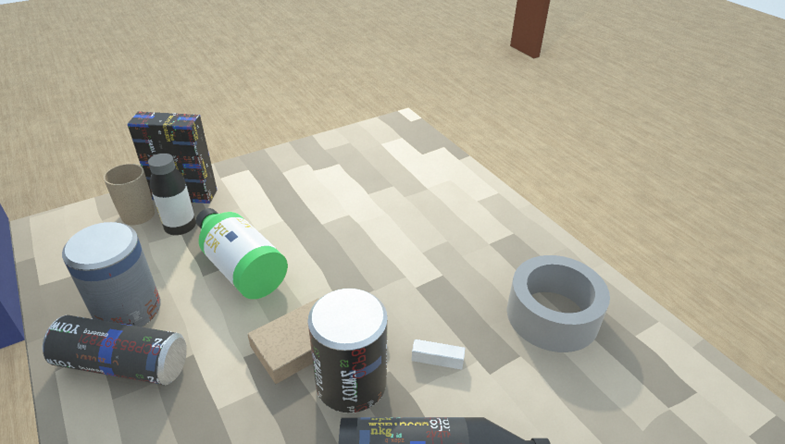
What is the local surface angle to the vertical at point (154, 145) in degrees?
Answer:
0
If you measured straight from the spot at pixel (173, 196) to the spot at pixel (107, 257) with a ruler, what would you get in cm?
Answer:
17.0
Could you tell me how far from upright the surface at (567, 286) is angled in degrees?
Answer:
0
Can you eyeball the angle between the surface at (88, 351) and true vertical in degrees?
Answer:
44
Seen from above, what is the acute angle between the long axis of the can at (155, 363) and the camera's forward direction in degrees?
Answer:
80
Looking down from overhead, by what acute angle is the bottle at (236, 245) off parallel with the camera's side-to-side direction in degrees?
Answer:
48
